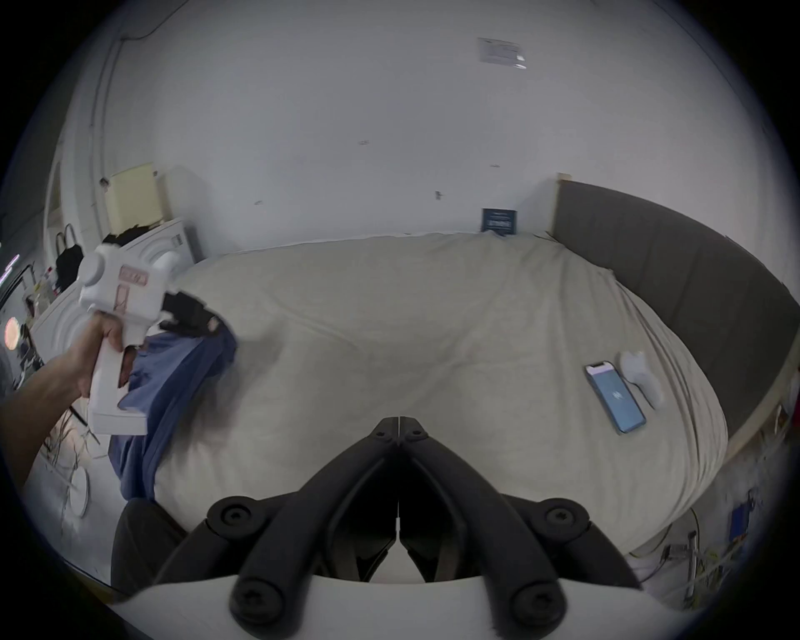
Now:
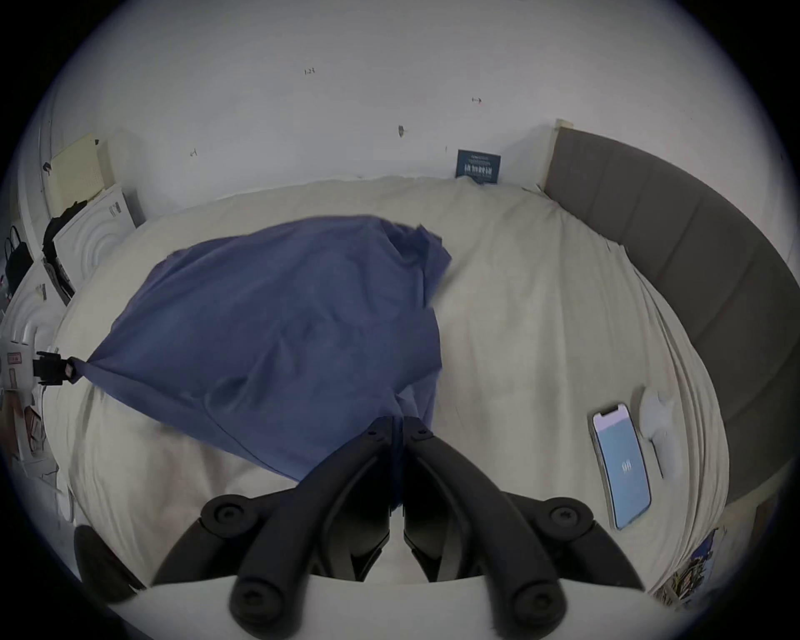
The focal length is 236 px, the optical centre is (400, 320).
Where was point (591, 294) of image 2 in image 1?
[583, 304]
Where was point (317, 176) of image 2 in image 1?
[370, 232]
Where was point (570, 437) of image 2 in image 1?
[571, 377]
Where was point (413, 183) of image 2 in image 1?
[451, 239]
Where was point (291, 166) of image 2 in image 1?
[348, 223]
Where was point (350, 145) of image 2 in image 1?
[397, 207]
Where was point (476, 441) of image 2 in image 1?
[516, 377]
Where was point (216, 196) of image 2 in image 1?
[278, 244]
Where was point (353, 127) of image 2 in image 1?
[399, 192]
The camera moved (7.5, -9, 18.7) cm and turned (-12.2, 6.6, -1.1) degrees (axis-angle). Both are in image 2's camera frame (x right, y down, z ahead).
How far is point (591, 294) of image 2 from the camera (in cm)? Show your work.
Same point in image 1: (583, 304)
Lens distortion: too large to triangulate
Depth by eye ~ 30.5 cm
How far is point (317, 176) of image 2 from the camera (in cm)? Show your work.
Same point in image 1: (370, 232)
Lens distortion: too large to triangulate
Depth by eye ~ 81.5 cm
